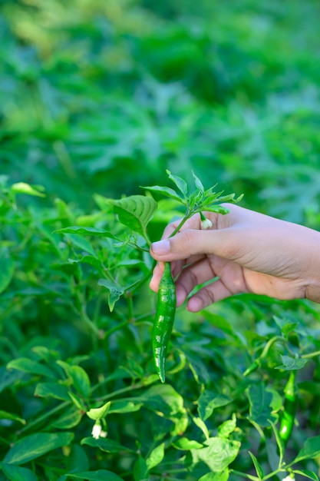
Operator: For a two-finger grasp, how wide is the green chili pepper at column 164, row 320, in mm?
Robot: about 14 mm
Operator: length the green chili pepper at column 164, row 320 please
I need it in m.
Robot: about 0.091 m
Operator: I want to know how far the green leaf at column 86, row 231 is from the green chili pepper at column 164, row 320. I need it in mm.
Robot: about 93 mm
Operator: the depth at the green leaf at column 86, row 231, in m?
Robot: about 0.649 m
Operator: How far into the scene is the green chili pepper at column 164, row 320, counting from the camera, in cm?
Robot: about 66.6 cm
